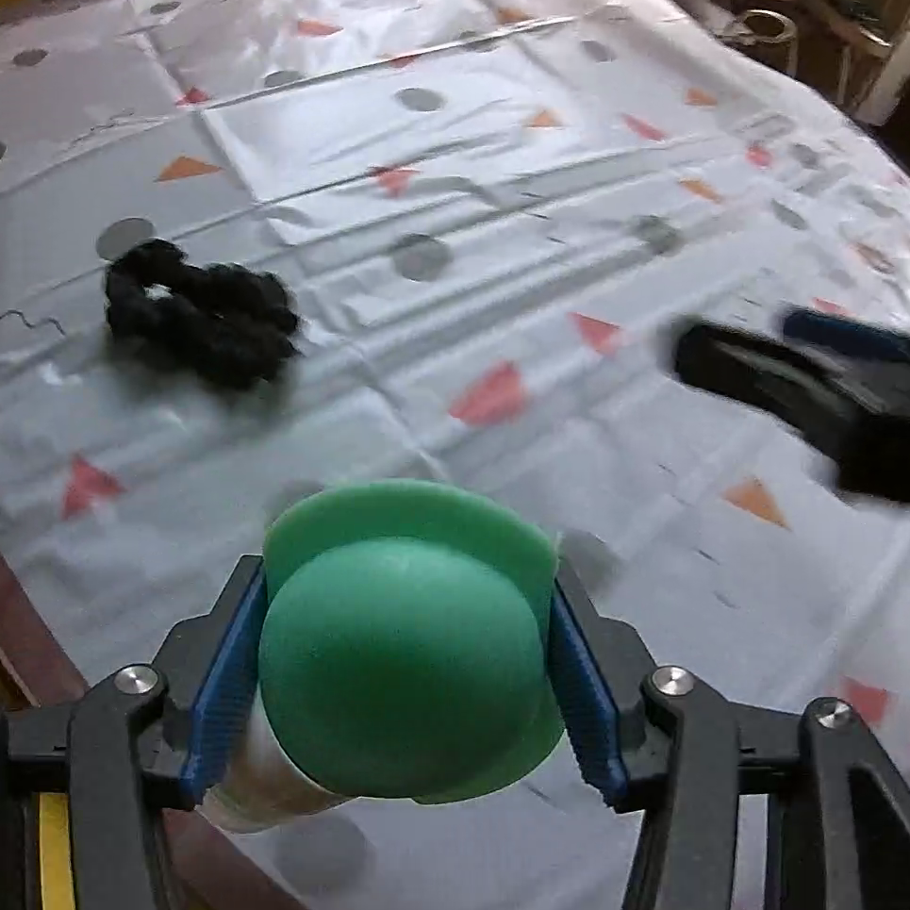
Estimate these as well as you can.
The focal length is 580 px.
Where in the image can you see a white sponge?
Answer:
This image doesn't seem to have a white sponge in it.
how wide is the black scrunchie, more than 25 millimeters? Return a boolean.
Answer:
True
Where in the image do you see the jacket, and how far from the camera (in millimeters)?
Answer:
The camera can't see the jacket from here.
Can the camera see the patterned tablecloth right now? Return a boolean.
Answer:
True
